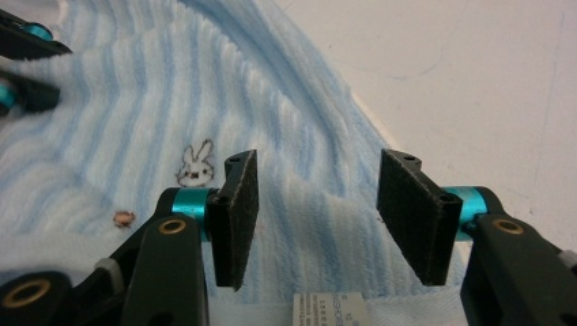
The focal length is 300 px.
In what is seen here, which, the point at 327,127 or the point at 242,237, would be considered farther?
the point at 327,127

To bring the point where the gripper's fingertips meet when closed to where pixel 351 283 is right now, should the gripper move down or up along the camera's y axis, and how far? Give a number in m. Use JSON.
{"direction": "down", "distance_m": 0.039}

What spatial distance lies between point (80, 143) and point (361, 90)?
0.181 metres

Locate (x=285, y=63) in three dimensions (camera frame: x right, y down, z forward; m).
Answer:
(-0.002, -0.065, 0.193)

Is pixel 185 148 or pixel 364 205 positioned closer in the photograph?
pixel 364 205

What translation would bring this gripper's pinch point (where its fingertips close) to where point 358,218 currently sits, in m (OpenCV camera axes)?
(0.022, 0.018, 0.016)

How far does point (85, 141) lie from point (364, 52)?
0.199 meters

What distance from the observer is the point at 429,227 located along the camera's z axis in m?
0.074

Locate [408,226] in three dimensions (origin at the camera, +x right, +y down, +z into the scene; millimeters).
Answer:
(35, 18, 85)

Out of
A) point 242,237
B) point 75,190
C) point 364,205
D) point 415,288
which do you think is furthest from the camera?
point 75,190

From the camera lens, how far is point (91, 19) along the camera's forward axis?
245 mm

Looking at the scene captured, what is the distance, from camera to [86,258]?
0.416 ft

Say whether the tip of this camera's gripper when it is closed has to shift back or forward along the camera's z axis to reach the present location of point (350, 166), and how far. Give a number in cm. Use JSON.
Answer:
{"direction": "forward", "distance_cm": 4.7}

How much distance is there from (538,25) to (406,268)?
0.245 metres

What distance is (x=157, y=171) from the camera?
0.548 feet

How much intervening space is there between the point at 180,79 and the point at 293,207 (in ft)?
0.428

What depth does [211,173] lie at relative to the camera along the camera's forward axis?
156 mm

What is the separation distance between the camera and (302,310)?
9.6cm

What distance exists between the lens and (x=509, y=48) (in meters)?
0.217

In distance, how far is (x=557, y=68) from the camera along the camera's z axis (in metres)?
0.203

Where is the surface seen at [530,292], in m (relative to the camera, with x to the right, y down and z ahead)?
(0.040, 0.021, 0.048)

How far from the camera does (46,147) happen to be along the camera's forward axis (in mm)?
179

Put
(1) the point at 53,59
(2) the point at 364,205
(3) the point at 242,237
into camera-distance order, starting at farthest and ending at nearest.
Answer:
(1) the point at 53,59 → (2) the point at 364,205 → (3) the point at 242,237

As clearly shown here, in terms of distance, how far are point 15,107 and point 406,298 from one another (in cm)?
23.6

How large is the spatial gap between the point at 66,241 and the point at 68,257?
0.65 inches

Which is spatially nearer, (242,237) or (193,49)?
(242,237)

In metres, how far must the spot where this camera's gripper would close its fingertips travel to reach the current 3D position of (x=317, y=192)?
0.031
